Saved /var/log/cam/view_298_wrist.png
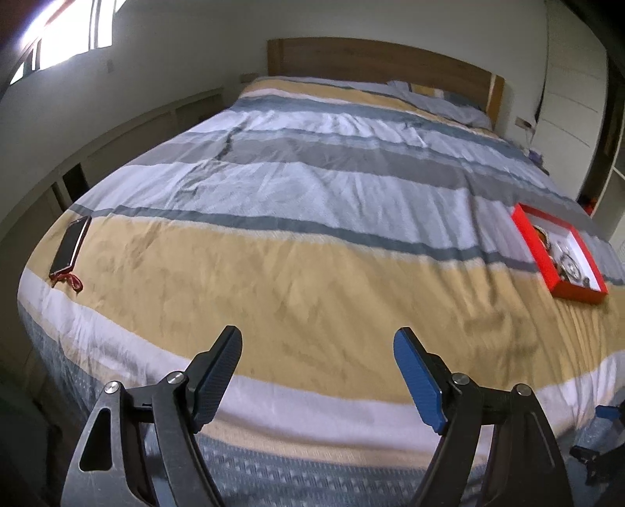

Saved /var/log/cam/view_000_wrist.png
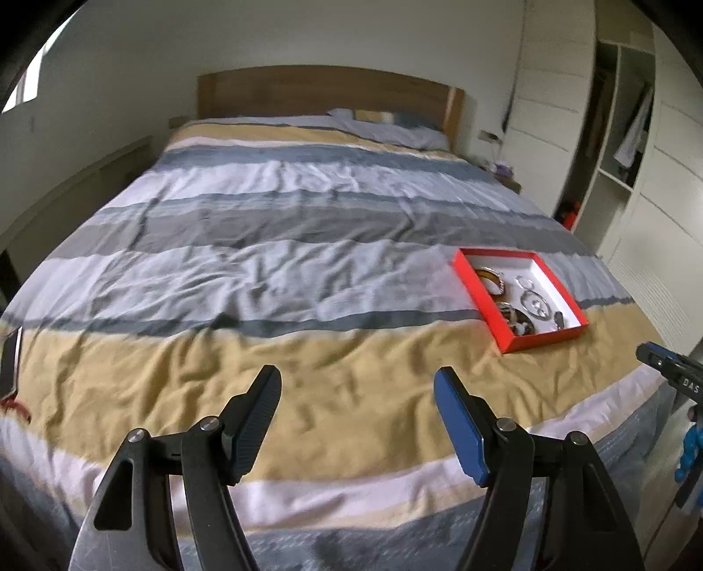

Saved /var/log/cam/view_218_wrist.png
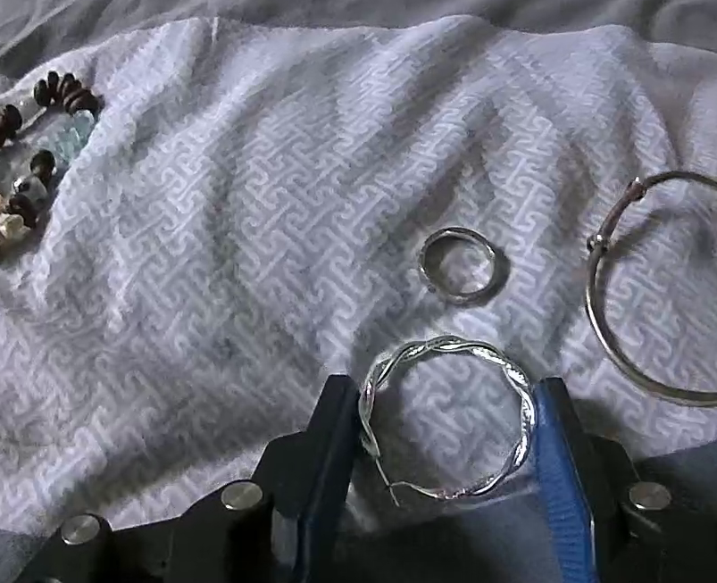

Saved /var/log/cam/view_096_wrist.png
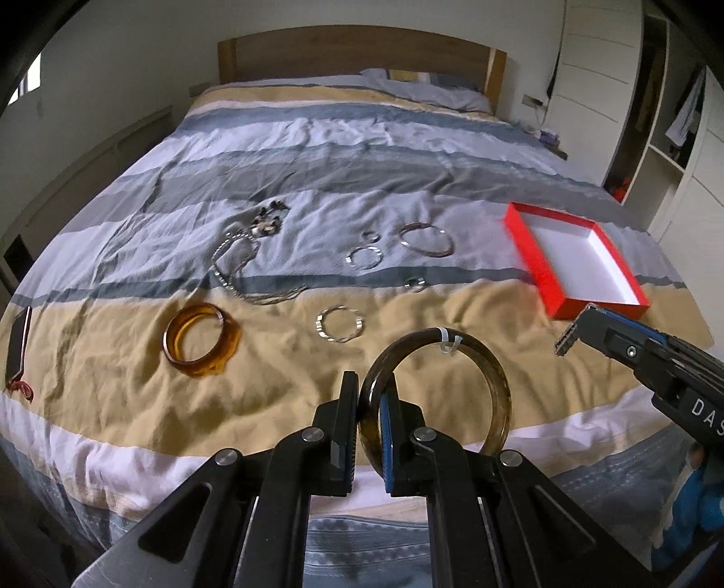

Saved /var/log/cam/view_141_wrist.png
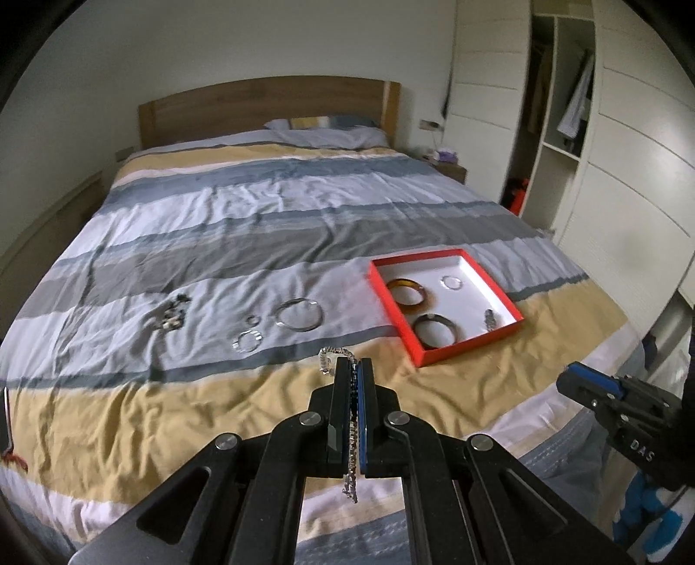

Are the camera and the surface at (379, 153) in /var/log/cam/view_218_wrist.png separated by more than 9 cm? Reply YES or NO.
YES
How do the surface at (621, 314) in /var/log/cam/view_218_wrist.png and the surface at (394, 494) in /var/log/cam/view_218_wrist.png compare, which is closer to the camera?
surface at (394, 494) in /var/log/cam/view_218_wrist.png
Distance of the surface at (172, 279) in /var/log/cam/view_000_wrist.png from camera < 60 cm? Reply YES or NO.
YES
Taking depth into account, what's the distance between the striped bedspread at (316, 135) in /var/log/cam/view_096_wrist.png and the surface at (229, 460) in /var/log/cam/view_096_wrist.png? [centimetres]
75.5
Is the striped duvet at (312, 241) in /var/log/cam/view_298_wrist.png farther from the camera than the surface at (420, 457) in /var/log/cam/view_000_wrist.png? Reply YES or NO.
YES
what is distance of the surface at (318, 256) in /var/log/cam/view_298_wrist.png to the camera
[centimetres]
26.8
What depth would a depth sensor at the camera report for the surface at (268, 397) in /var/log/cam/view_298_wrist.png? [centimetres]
16.1
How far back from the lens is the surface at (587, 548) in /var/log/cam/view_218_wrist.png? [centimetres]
6.9
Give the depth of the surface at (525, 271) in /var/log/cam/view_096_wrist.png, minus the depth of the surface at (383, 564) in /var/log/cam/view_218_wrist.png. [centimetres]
22.6
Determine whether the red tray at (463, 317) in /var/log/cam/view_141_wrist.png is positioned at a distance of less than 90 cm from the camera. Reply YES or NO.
YES
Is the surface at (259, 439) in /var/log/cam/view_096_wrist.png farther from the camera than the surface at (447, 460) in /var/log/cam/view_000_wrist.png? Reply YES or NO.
NO
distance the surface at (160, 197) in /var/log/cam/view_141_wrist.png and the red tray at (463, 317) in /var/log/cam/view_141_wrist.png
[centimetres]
107.7
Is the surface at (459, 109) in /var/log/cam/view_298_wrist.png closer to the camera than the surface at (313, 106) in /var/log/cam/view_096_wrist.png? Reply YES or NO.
NO
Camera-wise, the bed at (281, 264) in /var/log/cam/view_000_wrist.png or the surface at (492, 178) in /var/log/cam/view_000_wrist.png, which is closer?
bed at (281, 264) in /var/log/cam/view_000_wrist.png
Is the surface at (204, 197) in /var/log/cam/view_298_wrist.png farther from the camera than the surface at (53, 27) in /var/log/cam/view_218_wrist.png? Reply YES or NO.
YES
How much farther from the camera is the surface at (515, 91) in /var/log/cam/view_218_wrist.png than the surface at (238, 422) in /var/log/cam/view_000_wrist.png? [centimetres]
10.1
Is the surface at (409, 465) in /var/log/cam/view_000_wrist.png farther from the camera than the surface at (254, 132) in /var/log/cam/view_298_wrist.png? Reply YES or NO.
NO
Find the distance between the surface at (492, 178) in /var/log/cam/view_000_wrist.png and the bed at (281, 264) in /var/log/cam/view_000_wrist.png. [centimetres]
119.5
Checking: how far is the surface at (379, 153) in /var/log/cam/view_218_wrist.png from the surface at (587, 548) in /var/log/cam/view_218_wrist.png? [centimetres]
12.1
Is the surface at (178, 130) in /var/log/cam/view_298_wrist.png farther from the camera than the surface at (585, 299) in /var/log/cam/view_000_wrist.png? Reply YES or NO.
YES
